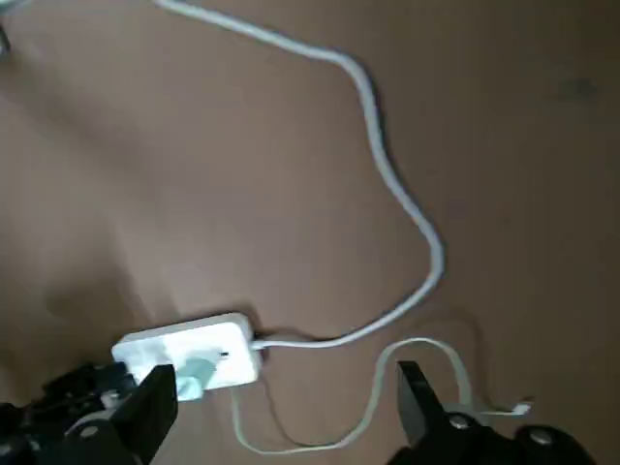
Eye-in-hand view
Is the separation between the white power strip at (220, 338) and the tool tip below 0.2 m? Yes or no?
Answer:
no
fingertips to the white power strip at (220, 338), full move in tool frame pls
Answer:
left 0.104 m, down 0.109 m and forward 0.294 m
